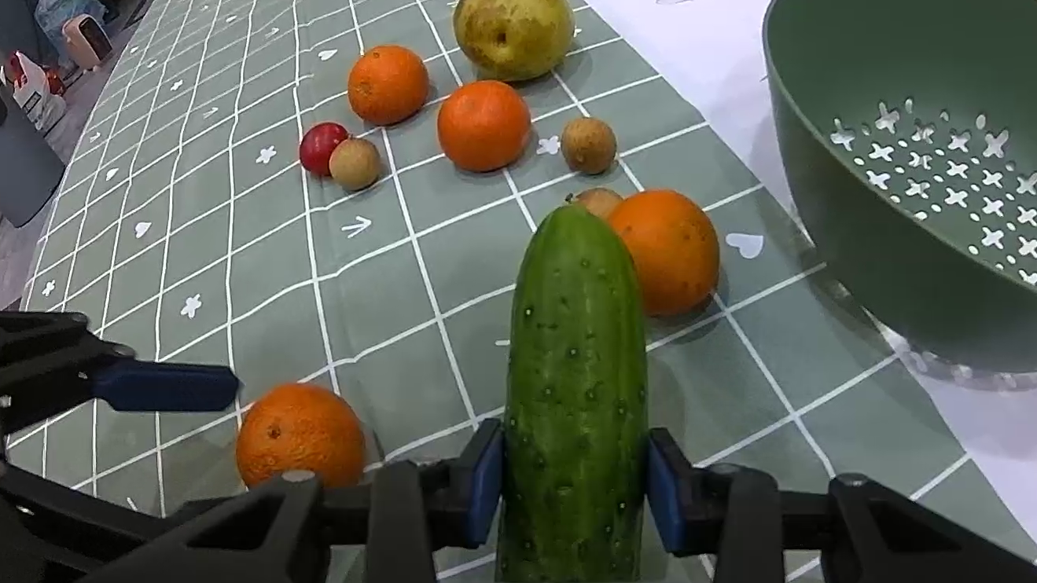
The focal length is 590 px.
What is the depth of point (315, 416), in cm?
17.2
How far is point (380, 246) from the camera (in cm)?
25.0
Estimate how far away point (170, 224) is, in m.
0.289
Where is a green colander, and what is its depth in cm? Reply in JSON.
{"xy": [998, 187], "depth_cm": 22.7}
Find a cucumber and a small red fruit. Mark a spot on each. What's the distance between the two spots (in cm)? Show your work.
Cucumber: pixel (575, 431), depth ≈ 12.3 cm
Small red fruit: pixel (321, 137), depth ≈ 27.1 cm
Offset in the image plane ≈ 17.0 cm
Depth offset = 27.1 − 12.3 = 14.8 cm
Distance = √(offset in the image plane² + depth offset²) = √(17.0² + 14.8²) = 22.5 cm
